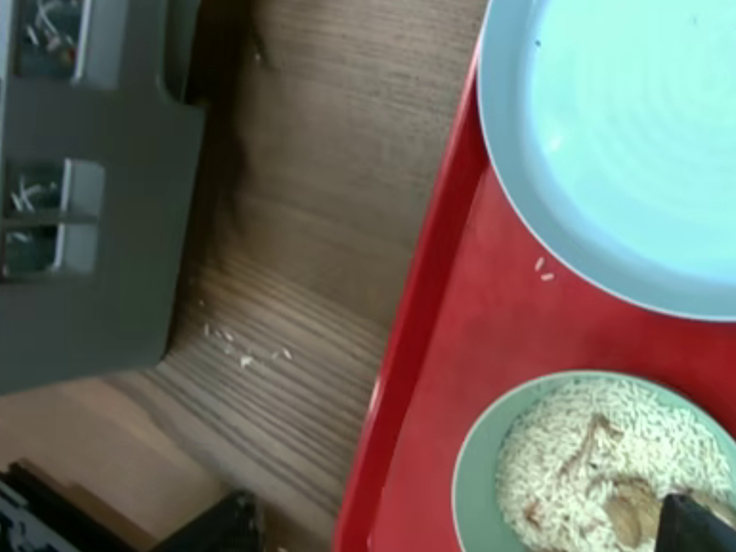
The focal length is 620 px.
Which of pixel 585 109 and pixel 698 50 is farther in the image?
pixel 585 109

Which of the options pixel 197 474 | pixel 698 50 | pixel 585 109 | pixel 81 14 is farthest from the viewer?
pixel 197 474

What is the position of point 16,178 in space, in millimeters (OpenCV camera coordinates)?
(-154, -43, 300)

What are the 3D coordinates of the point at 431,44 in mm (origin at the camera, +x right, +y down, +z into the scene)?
(30, -105, 284)

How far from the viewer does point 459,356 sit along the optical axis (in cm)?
29.2

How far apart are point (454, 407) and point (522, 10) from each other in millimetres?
180

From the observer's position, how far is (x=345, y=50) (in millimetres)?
310

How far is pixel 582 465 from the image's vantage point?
252mm

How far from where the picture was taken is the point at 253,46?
340mm

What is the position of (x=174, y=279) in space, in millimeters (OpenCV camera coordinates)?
(-111, 3, 385)

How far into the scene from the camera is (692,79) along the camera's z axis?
0.730 feet

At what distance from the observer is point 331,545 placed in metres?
0.351

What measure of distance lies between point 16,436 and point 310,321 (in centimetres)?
30.2

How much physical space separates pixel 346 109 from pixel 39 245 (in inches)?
6.45

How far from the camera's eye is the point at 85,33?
0.984ft

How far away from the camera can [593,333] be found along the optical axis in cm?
25.5

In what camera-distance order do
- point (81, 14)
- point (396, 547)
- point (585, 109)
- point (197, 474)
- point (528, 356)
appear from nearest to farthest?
point (585, 109) < point (528, 356) < point (81, 14) < point (396, 547) < point (197, 474)

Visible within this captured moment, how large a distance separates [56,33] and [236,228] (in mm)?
120

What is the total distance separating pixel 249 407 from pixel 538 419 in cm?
18.1

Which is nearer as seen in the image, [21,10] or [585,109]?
[585,109]

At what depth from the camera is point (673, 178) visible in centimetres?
22.9

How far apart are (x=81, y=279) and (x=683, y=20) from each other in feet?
1.000
